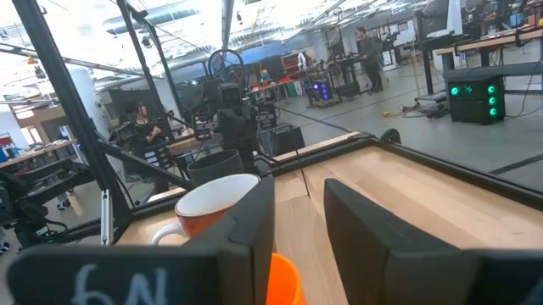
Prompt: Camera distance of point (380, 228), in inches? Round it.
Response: 3

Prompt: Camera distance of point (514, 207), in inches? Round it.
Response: 16

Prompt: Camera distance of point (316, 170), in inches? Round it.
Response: 30

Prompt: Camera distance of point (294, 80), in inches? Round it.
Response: 218

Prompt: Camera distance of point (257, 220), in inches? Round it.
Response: 3

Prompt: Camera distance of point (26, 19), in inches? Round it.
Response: 23

